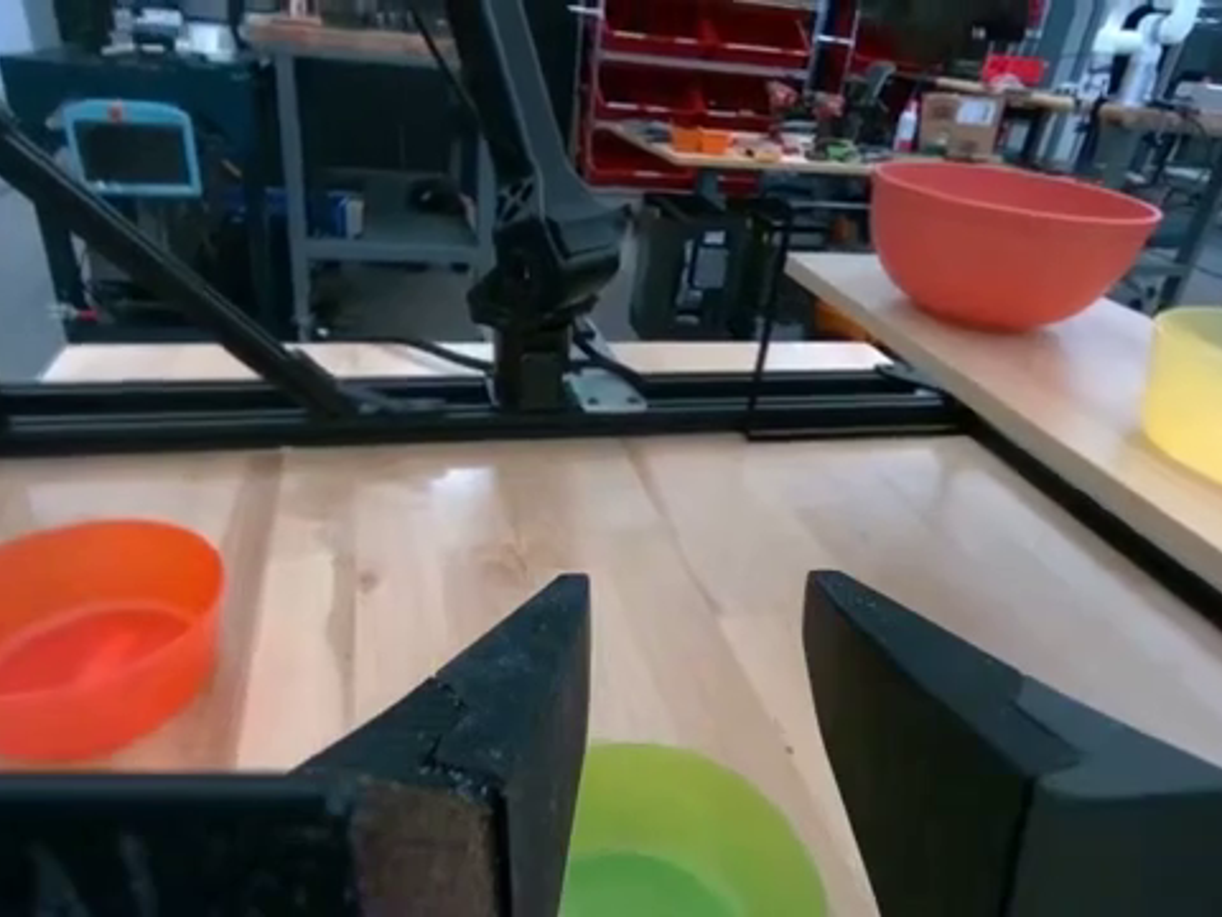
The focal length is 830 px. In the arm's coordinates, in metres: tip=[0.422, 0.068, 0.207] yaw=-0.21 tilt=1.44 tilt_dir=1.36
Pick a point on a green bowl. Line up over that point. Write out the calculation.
Green bowl: at (688, 852)
Spot straight below the gripper: below the picture
Gap right in the picture ≈ 0.025 m
Gap up in the picture ≈ 0.112 m
Picture right, in the arm's axes = (cos(yaw), sin(yaw)) = (cos(-0.21), sin(-0.21)) = (0.978, -0.208)
Picture up, in the arm's axes = (-sin(yaw), cos(yaw)) = (0.208, 0.978)
Move = gap right × picture right + gap up × picture up = 0.025 × (0.978, -0.208) + 0.112 × (0.208, 0.978) = (0.048, 0.104) m
New position = tip + move = (0.422, 0.068) + (0.048, 0.104) = (0.470, 0.172) m
Distance to move = √(0.048² + 0.104²) = 0.115 m
Lined up to begin with (within 0.02 m)? 0.115 ≥ 0.02, so no
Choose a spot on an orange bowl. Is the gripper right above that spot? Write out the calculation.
Orange bowl: at (1009, 243)
Spot straight below the gripper: below the picture
Gap right in the picture ≈ 0.183 m
Gap up in the picture ≈ 0.318 m
Picture right, in the arm's axes = (cos(yaw), sin(yaw)) = (cos(-0.21), sin(-0.21)) = (0.978, -0.208)
Picture up, in the arm's axes = (-sin(yaw), cos(yaw)) = (0.208, 0.978)
Move = gap right × picture right + gap up × picture up = 0.183 × (0.978, -0.208) + 0.318 × (0.208, 0.978) = (0.245, 0.273) m
New position = tip + move = (0.422, 0.068) + (0.245, 0.273) = (0.667, 0.341) m
Distance to move = √(0.245² + 0.273²) = 0.367 m
Lined up (within 0.02 m)? 0.367 ≥ 0.02, so no
